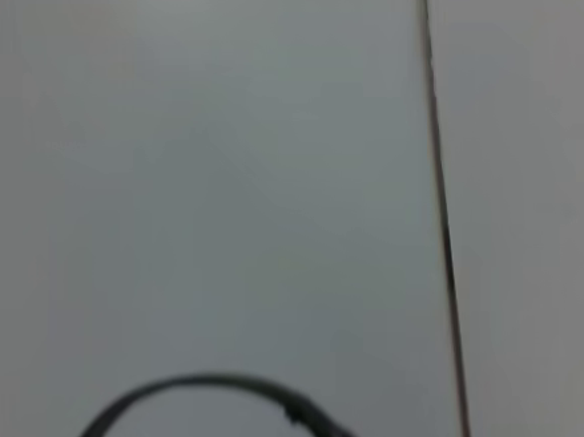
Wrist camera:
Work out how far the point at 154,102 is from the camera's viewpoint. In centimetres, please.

It's 61.5 centimetres away.

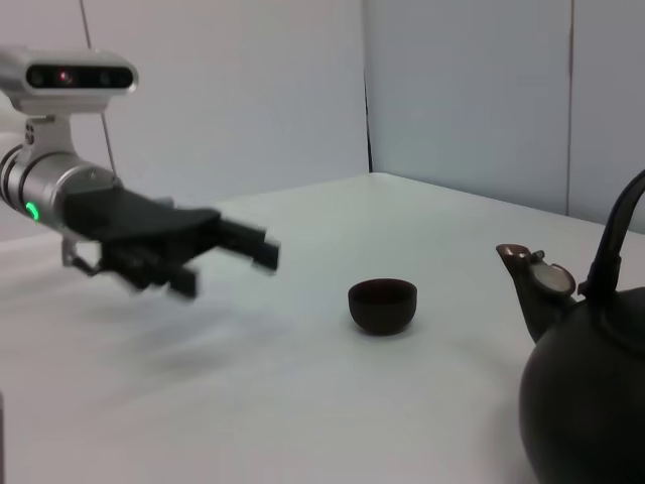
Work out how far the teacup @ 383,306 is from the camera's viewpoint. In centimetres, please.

It's 42.4 centimetres away.

